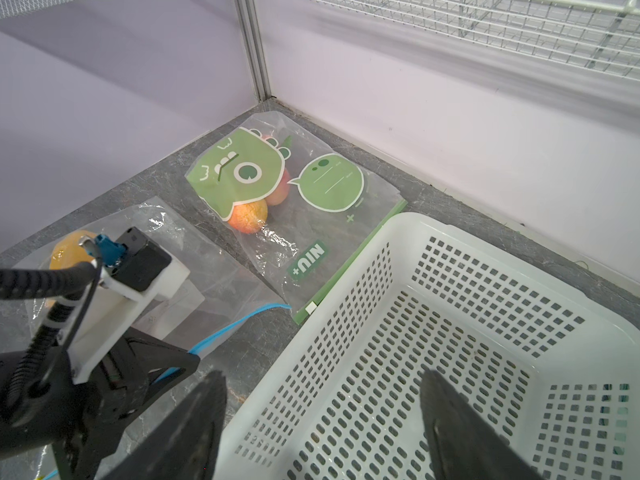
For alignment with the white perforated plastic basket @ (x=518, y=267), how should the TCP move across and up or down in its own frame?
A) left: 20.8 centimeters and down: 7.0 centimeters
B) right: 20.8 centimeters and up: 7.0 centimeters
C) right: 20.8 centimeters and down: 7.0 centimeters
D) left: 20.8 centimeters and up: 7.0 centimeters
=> C
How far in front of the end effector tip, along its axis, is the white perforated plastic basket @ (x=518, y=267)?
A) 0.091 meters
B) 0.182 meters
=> B
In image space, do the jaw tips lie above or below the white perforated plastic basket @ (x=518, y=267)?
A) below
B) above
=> A
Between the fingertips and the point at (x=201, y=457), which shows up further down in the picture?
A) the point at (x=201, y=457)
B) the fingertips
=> A
